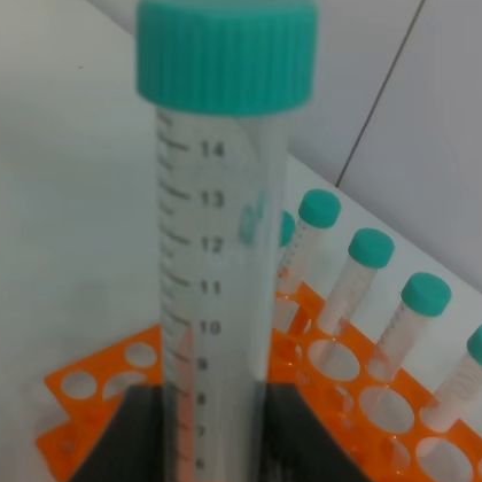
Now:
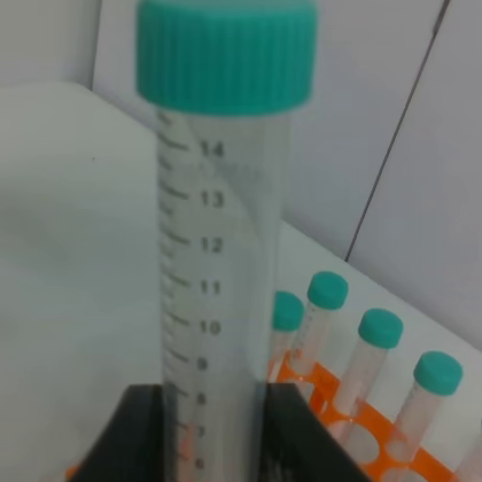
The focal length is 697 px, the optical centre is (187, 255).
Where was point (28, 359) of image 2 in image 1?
[9, 268]
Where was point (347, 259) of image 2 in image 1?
[337, 185]
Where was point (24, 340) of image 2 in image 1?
[6, 249]
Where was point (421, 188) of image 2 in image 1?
[420, 112]
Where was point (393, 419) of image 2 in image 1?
[376, 339]
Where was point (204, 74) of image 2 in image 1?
moved
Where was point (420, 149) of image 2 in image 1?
[422, 70]
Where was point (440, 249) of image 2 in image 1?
[433, 176]
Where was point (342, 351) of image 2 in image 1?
[328, 275]
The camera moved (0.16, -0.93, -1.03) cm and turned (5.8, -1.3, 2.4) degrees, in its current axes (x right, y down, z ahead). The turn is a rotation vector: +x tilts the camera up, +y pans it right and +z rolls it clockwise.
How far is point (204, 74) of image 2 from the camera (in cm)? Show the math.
Same point in image 1: it moved, so can't triangulate
Depth by eye ≈ 7.0 cm
